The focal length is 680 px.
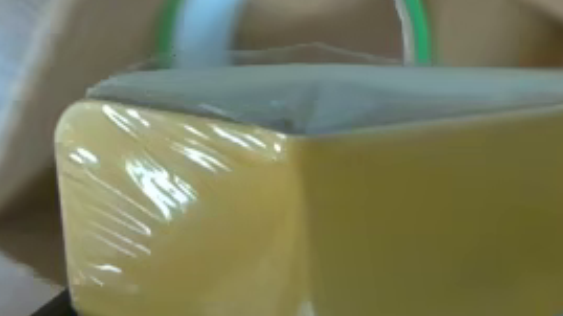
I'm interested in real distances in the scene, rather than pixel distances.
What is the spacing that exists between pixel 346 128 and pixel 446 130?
10 millimetres

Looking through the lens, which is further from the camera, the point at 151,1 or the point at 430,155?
the point at 151,1

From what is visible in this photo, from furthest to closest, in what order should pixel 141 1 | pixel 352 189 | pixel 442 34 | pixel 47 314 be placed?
1. pixel 442 34
2. pixel 141 1
3. pixel 47 314
4. pixel 352 189

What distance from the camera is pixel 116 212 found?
0.257 ft

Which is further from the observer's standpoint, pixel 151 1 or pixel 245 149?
pixel 151 1

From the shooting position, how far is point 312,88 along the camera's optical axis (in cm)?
8.1

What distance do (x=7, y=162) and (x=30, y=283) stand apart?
0.449 feet

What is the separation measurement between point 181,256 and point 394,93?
29 mm

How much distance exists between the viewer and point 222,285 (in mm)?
74

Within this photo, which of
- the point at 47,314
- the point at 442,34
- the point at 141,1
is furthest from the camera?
the point at 442,34

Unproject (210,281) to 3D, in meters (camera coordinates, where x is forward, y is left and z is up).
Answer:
(0.075, 0.007, -0.013)

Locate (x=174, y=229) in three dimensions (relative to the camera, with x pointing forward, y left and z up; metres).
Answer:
(0.076, 0.011, -0.007)

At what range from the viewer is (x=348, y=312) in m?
0.070

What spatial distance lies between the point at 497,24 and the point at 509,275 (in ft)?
0.630

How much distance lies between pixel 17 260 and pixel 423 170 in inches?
6.30

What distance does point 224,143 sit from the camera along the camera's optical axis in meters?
0.070

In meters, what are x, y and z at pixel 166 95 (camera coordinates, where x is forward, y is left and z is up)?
(0.079, 0.013, 0.007)

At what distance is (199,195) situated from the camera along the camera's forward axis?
0.073 metres

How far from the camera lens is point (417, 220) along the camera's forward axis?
69 mm

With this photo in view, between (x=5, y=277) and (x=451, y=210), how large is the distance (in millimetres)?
295

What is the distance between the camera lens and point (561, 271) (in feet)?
0.236

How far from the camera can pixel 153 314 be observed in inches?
3.13

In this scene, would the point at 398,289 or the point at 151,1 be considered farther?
the point at 151,1
